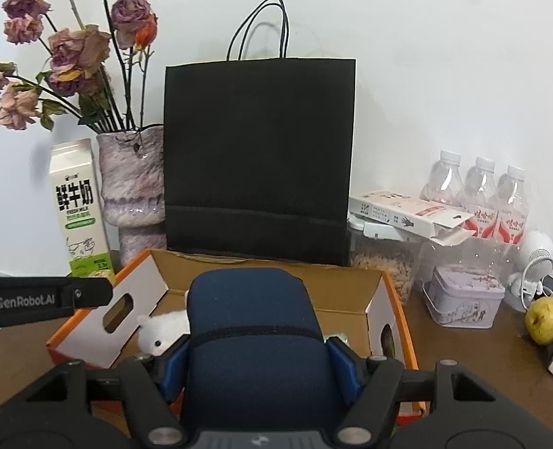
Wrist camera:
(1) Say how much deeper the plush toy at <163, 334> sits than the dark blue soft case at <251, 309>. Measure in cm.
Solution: 16.9
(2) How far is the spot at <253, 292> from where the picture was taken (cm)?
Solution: 14.7
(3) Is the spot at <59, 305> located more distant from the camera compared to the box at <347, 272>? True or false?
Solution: false
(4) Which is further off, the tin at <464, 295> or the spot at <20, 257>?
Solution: spot at <20, 257>
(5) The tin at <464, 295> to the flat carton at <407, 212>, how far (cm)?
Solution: 14.1
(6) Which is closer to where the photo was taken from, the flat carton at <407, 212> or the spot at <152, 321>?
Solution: spot at <152, 321>
